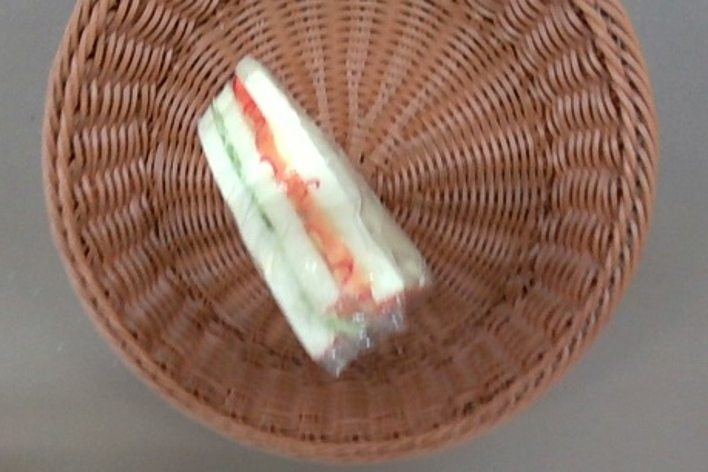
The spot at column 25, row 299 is 0 mm above the work surface.
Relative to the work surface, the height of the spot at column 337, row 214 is 101 mm.
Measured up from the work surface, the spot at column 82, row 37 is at 55 mm.
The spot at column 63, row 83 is 52 mm above the work surface.
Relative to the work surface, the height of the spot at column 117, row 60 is 38 mm.
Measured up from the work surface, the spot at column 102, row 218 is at 37 mm.
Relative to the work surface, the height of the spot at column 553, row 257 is 26 mm.
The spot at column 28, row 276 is 0 mm above the work surface.
